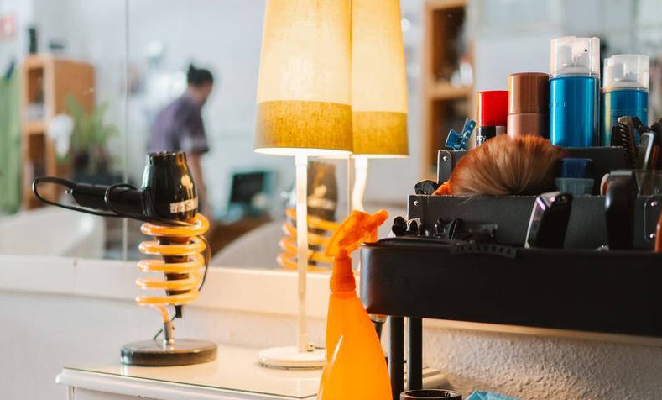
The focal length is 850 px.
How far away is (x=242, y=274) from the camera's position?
165cm

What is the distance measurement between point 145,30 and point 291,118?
92.1 inches

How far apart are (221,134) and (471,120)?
5.23ft

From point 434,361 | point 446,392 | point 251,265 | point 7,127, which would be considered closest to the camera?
point 446,392

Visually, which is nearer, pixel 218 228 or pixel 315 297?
pixel 315 297

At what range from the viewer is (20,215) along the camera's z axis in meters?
2.60

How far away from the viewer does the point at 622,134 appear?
1020 mm

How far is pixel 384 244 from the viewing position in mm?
1035

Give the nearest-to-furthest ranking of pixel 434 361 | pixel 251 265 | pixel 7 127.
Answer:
pixel 434 361 < pixel 251 265 < pixel 7 127

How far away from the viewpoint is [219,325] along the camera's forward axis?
5.58 feet

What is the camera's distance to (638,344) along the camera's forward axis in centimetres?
123

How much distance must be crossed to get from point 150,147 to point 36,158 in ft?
1.26

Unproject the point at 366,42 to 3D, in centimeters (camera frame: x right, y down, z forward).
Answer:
(6, -27, 145)

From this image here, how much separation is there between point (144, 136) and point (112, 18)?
745mm

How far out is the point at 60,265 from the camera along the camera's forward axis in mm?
1924

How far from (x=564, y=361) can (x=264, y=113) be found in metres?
0.60

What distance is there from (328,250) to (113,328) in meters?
0.83

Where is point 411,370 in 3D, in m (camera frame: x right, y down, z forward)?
(0.11, 0.24, 1.20)

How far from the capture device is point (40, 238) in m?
2.58

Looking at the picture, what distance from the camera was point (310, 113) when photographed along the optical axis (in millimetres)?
1290

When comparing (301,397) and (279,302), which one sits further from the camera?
(279,302)

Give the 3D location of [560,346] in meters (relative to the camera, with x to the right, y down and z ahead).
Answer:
(0.35, 0.23, 1.30)

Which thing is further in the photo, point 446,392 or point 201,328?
point 201,328
